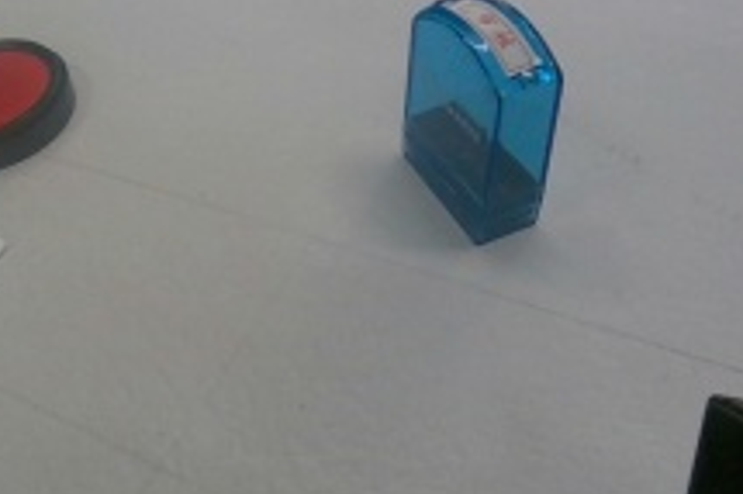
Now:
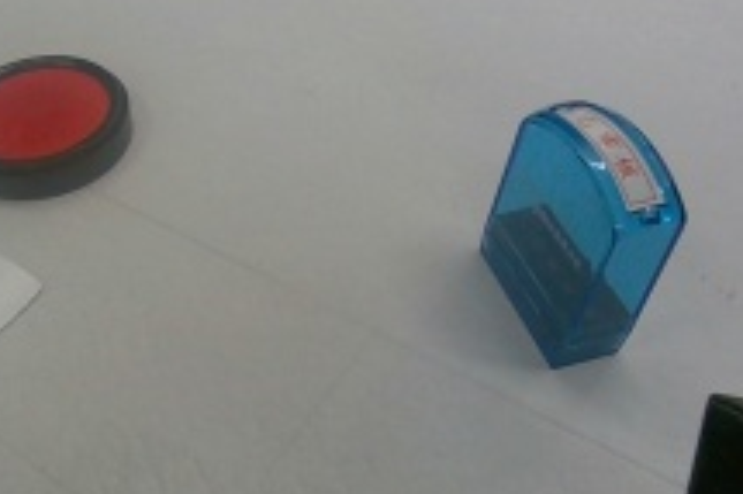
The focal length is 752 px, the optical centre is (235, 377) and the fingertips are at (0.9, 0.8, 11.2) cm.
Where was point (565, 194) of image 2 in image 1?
[458, 77]
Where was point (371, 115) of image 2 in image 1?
[292, 52]
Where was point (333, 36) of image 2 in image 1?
out of view
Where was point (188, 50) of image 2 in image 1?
[119, 18]
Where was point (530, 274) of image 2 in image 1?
[444, 163]
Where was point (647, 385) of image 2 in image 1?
[566, 247]
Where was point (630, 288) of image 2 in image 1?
[528, 151]
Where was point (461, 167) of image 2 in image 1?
[377, 84]
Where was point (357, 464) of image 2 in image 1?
[306, 352]
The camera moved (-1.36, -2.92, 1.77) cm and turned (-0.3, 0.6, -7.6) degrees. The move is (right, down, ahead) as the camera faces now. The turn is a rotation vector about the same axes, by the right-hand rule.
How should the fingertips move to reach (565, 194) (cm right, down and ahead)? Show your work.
Same point in image 1: (458, 77)
Lens distortion: small
Corrected for the turn = (458, 77) rotated by (0.3, -0.6, 7.6) degrees = (488, 105)
Parallax in y = 105 - 194 = -89 px
Pixels from centre = 105 - 377 = -272 px
Depth = (focal length * move down - pixels from centre * move ahead) / parallax = (752 * (-2.92) - (-272) * 1.77) / (-89) = (-2195.84 - (-481.44)) / (-89) = -1714.4 / (-89) = 19.3 cm
Right of the camera = (x - centre x) * depth / focal length = (565 - 235) * 19.3 / 752 = 8.5 cm
Down from the camera = (y - centre y) * depth / focal length = (194 - 377) * 19.3 / 752 = -4.7 cm
From the fingertips = (right, down, depth) - fingertips = (8.5, -4.7, 19.3) - (0.9, 0.8, 11.2) = (7.6, -5.5, 8.1) cm
If I closed now, would that point be between the fingertips? no
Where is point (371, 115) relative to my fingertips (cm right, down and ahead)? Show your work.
Same point in image 1: (292, 52)
Lens distortion: small
Corrected for the turn = (292, 52) rotated by (0.3, -0.6, 7.6) degrees = (327, 58)
Parallax in y = 58 - 115 = -57 px
Pixels from centre = 58 - 377 = -319 px
Depth = (focal length * move down - pixels from centre * move ahead) / parallax = (752 * (-2.92) - (-319) * 1.77) / (-57) = (-2195.84 - (-564.63)) / (-57) = -1631.21 / (-57) = 28.6 cm
Right of the camera = (x - centre x) * depth / focal length = (371 - 235) * 28.6 / 752 = 5.2 cm
Down from the camera = (y - centre y) * depth / focal length = (115 - 377) * 28.6 / 752 = -10.0 cm
From the fingertips = (right, down, depth) - fingertips = (5.2, -10.0, 28.6) - (0.9, 0.8, 11.2) = (4.3, -10.8, 17.4) cm
If I closed now, would that point be between the fingertips? no
